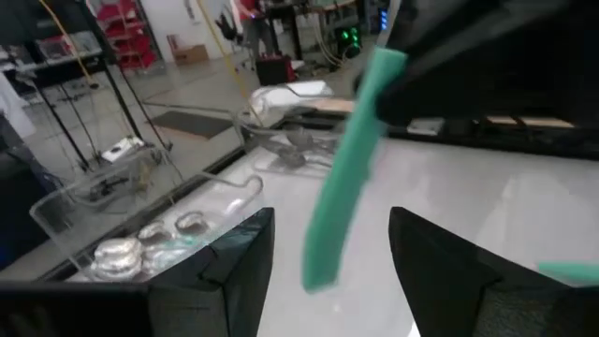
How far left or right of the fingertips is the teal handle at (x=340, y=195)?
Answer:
Right by 3 millimetres.
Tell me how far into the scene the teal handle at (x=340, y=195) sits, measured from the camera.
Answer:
102 millimetres.
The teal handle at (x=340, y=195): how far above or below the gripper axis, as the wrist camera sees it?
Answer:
Up by 13 millimetres.
